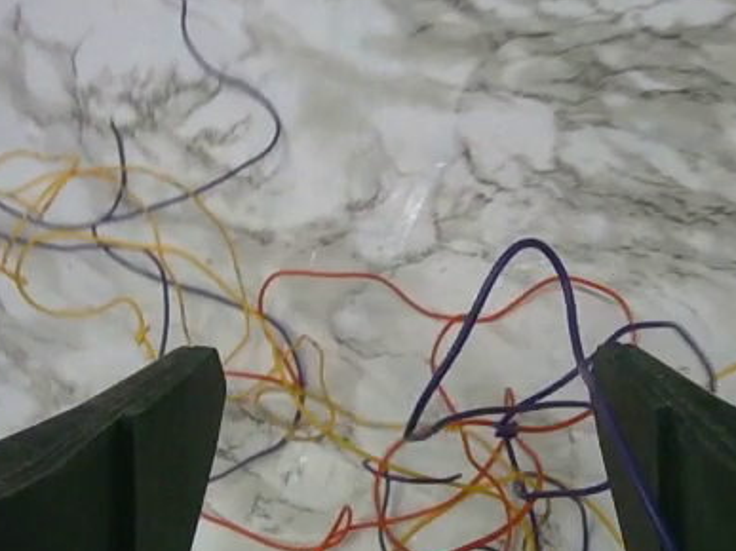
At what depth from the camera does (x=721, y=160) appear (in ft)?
0.899

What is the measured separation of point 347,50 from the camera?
0.344m

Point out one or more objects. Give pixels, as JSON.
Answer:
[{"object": "cables", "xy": [468, 489]}]

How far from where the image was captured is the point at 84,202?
385mm

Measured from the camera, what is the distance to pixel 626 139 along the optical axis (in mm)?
289

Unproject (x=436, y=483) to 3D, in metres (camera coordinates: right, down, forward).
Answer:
(0.027, 0.082, 0.295)

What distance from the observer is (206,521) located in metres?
0.330

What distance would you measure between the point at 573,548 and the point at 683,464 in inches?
7.72

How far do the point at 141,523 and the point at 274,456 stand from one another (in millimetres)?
217

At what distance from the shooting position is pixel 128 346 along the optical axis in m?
0.360

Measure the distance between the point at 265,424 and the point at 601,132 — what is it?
0.187m

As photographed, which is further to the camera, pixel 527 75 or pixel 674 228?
pixel 527 75

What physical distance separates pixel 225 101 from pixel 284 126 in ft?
0.118

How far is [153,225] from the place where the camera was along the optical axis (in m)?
0.367

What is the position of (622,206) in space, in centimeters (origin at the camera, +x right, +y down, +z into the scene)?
(10.0, -2.7, 28.5)

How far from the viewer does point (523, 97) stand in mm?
308

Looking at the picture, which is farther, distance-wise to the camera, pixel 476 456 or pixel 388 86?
pixel 388 86

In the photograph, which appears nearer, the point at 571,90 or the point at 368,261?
the point at 571,90
